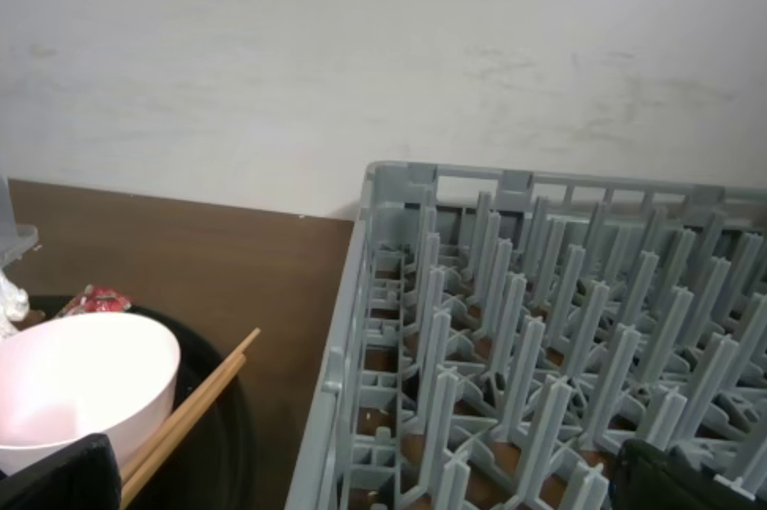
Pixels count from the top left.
side offset from the jaws to the bowl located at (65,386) (cm; positive means right) ... -19
remaining TCP advance to the bowl (cm) ... 20
